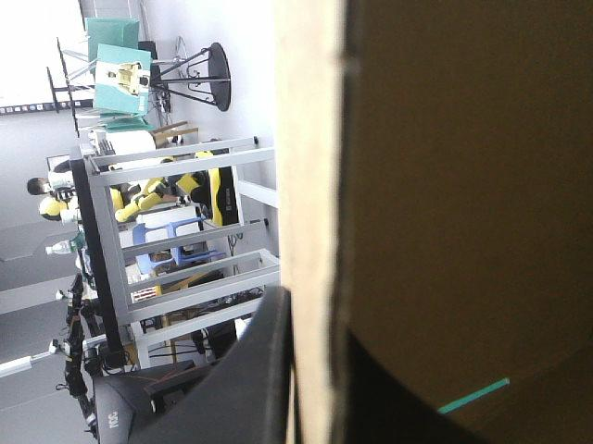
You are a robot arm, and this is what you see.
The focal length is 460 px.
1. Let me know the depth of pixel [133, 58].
roughly 2804 millimeters
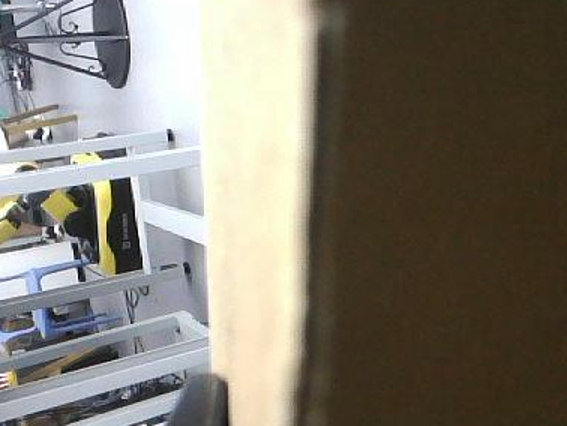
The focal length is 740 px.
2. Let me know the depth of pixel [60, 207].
roughly 3367 millimeters
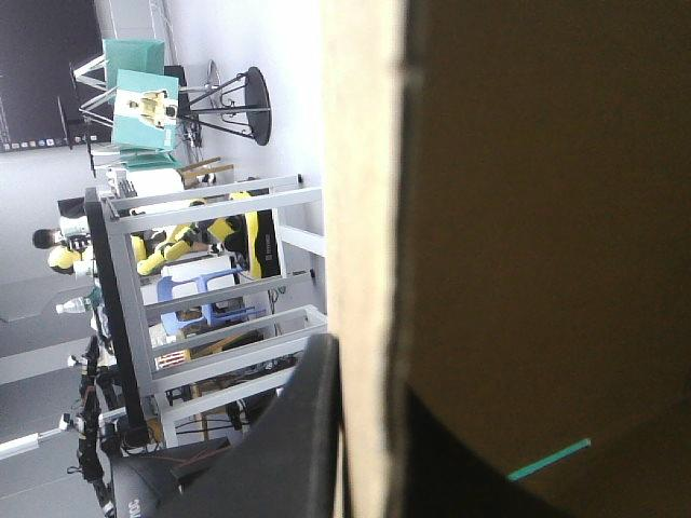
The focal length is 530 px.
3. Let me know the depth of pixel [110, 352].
roughly 1770 millimeters
